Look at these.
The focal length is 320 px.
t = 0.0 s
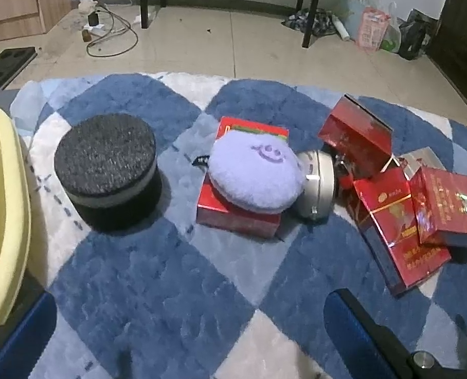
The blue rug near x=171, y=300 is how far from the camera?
about 17.9 centimetres

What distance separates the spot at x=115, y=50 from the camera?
about 123.1 centimetres

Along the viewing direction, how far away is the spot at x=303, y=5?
about 161.8 centimetres

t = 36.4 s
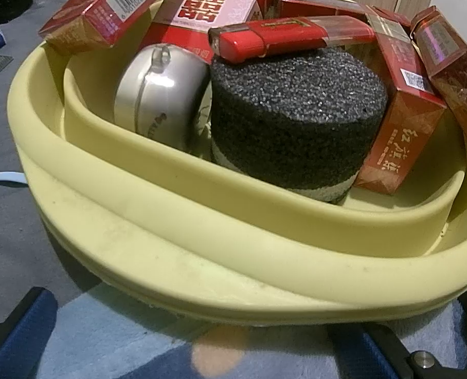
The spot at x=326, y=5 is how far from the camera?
about 13.7 centimetres

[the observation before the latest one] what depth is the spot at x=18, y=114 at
about 23.2 centimetres

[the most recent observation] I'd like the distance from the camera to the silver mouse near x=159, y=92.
about 10.1 centimetres

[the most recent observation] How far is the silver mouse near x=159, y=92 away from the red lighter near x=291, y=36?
about 5.2 centimetres

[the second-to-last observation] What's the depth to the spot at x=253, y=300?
about 18.4 centimetres

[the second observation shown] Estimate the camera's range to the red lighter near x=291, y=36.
about 10.4 centimetres

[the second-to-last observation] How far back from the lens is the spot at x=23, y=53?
about 112.2 centimetres

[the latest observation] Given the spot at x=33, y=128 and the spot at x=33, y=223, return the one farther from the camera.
the spot at x=33, y=223

